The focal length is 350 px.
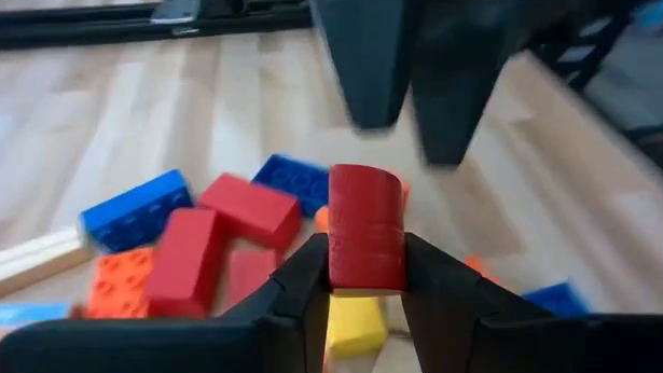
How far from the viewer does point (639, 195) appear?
0.883ft

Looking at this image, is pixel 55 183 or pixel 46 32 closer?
pixel 55 183

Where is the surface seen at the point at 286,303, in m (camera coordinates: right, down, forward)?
(-0.008, 0.021, 0.063)

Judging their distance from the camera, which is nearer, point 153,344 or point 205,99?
point 153,344

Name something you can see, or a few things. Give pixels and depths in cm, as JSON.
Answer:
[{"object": "red block", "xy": [365, 230], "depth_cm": 8.2}]

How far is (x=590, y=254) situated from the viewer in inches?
9.22

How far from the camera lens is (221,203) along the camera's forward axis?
226 mm

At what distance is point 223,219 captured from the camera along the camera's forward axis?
0.743 ft

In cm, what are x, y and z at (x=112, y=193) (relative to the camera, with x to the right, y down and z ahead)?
(-17.1, 0.5, 27.0)

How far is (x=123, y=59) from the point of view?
412mm

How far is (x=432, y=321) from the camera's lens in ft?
0.250

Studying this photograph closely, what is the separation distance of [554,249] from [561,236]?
14 mm

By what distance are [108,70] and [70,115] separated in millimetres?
85

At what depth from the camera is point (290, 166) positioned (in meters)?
0.261

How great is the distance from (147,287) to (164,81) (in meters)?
0.270

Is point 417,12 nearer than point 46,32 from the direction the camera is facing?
Yes

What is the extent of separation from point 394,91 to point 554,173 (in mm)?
264

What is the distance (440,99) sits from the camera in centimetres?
12.1
